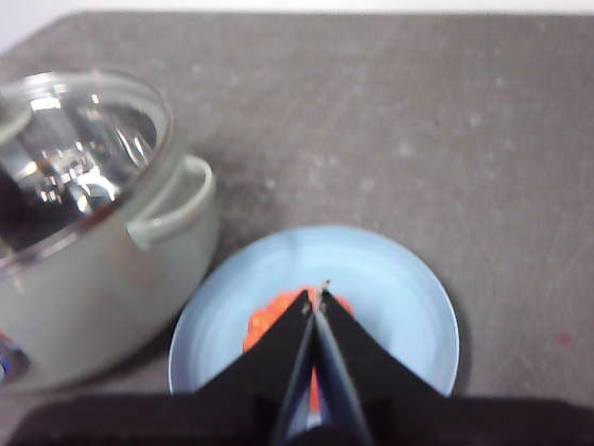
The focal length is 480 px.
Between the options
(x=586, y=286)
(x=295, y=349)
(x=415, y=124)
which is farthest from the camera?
(x=415, y=124)

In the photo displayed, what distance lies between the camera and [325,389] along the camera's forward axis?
0.351ft

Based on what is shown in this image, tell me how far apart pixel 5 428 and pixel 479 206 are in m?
0.410

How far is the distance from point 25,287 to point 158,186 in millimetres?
95

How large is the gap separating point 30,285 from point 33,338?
0.040m

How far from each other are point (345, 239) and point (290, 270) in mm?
53

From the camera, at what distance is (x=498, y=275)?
0.370m

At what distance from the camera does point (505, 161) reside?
0.454 metres

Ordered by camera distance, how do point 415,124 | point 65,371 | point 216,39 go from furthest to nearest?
point 216,39 → point 415,124 → point 65,371

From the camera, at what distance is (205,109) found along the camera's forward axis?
61.2 cm

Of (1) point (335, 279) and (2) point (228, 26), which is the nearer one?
(1) point (335, 279)

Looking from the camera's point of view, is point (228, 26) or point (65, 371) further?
point (228, 26)

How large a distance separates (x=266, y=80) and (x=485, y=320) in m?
0.433

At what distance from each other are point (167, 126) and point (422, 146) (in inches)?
10.55

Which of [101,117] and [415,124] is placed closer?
[101,117]

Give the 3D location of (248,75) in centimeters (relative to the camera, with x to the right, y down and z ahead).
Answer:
(-6.6, -20.3, 65.8)

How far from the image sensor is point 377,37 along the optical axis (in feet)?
2.217

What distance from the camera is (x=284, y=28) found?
75.0cm

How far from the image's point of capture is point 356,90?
58.7 centimetres

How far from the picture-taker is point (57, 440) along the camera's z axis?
5.3cm

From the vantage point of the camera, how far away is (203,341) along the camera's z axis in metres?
0.363

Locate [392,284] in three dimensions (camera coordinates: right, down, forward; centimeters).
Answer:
(7.5, 4.8, 37.3)

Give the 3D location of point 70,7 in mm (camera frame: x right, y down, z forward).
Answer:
(-454, -432, 970)
